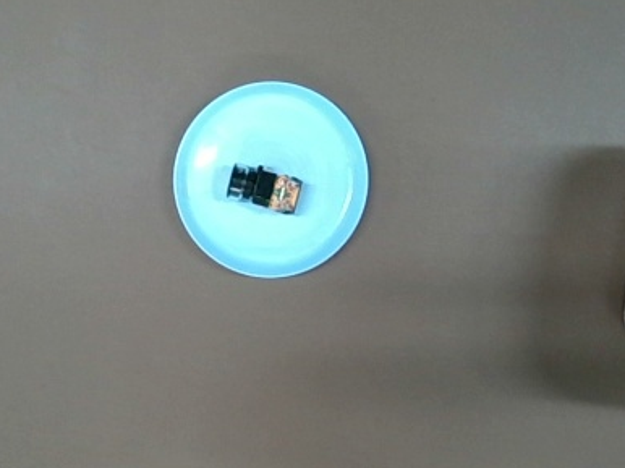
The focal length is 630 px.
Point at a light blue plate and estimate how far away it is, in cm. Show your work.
Pixel: (280, 125)
Endpoints: (174, 180), (368, 180)
Apparent span = 368 − 174 = 194 px
Actual span ≈ 18.7 cm
Depth = focal length × actual span / apparent span = 630 × 18.7 / 194 = 60.7 cm
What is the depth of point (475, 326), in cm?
63.1
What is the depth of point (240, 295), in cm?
63.3
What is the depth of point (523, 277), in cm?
62.4
